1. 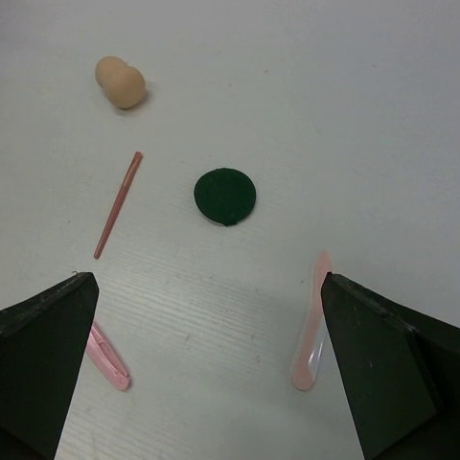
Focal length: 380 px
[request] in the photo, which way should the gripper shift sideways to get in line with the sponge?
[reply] left
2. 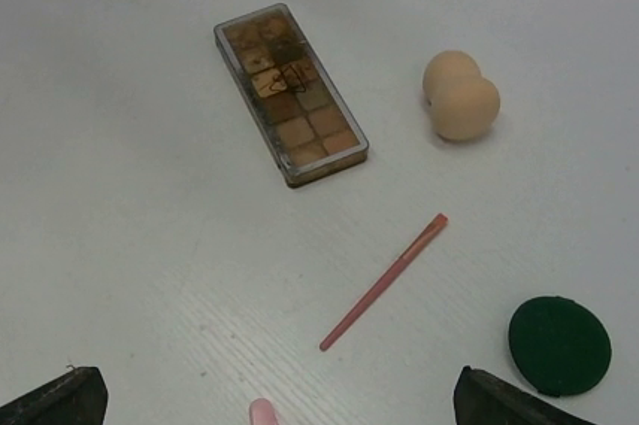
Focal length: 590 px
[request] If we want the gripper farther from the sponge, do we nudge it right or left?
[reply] left
